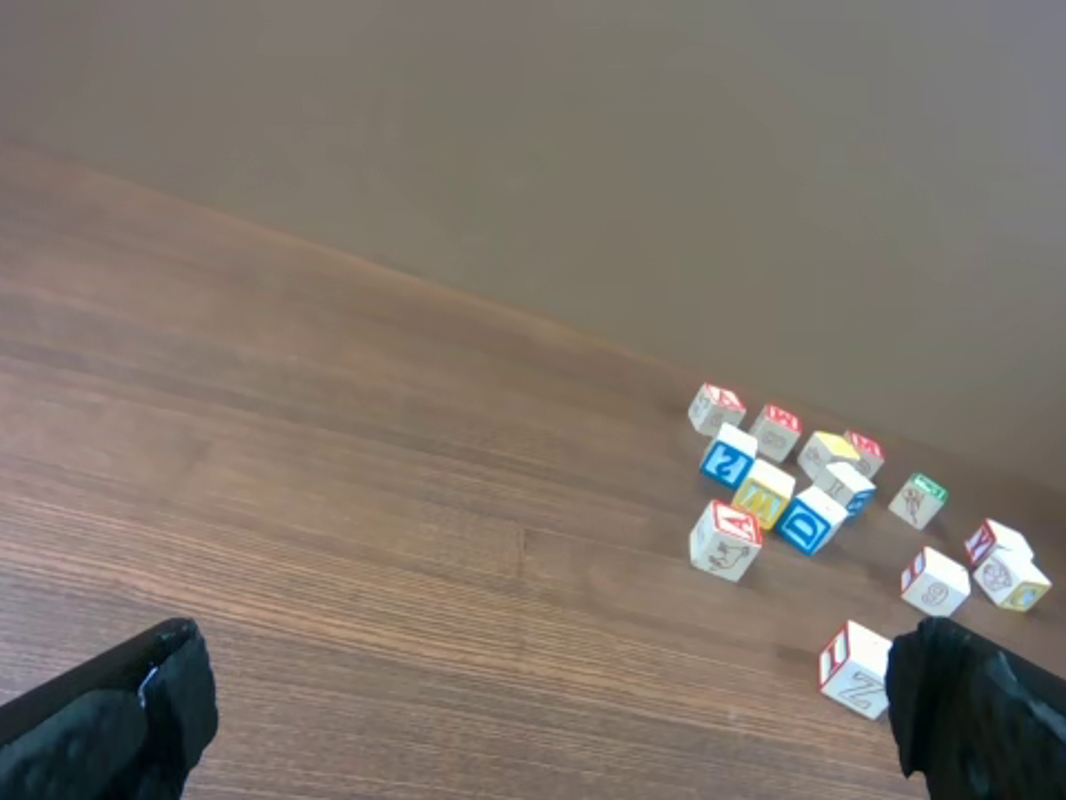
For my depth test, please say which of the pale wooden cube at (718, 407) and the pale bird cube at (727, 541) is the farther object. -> the pale wooden cube
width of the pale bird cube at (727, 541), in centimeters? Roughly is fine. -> 4 centimeters
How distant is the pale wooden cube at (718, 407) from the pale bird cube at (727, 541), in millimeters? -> 161 millimeters
